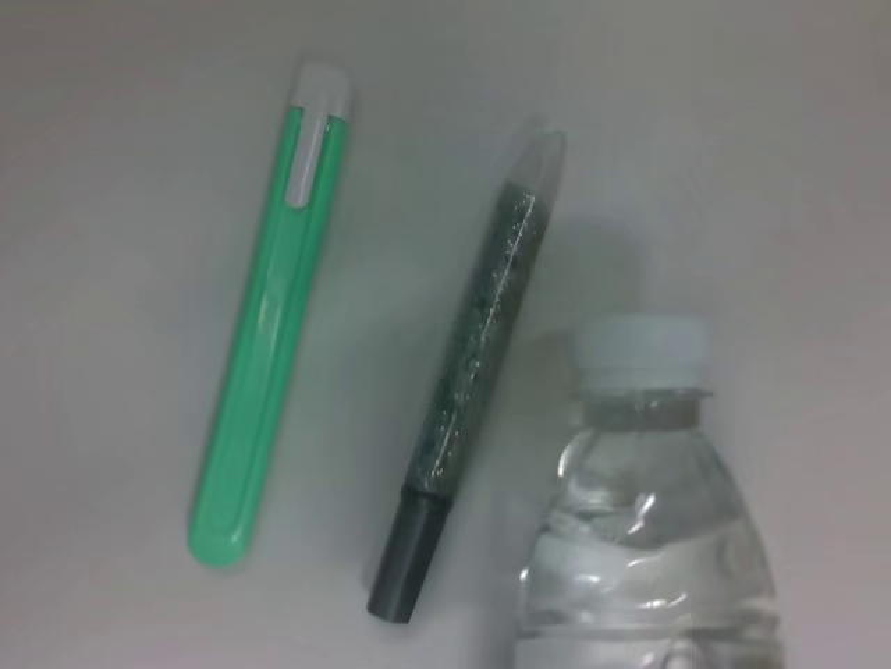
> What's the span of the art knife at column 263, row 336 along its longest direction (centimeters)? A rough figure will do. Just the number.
13
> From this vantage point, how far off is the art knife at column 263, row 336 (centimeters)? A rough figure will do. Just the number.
22
